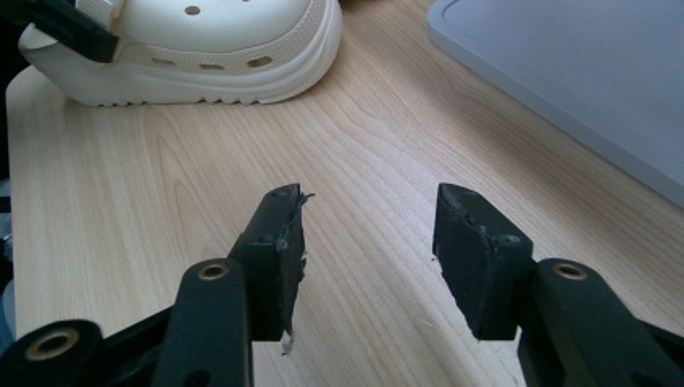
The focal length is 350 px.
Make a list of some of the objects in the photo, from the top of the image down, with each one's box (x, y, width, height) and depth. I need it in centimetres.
- white clog shoe: [19, 0, 323, 106], 22.2 cm
- gray plastic tray: [429, 0, 255, 206], 18.4 cm

